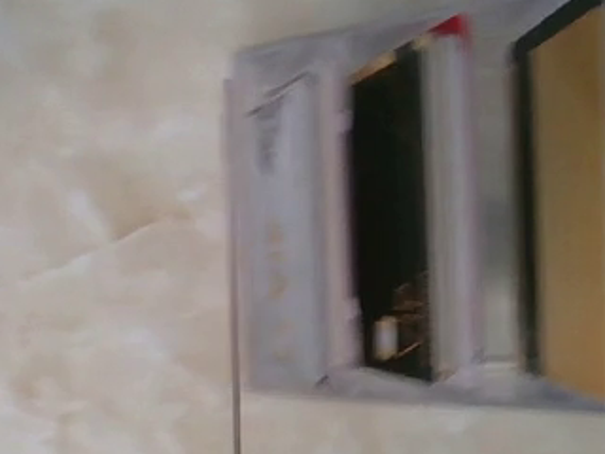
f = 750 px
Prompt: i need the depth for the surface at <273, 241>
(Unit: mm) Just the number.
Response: 236

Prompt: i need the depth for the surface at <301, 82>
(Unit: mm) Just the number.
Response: 220

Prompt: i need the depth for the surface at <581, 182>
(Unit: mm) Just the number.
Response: 177

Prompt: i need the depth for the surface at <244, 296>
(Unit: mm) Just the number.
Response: 259

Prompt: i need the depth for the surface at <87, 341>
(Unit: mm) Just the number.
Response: 285

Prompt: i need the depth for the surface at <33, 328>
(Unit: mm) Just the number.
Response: 291

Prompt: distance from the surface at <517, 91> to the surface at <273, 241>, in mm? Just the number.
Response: 83

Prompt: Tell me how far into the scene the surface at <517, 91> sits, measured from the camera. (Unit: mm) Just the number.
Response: 214

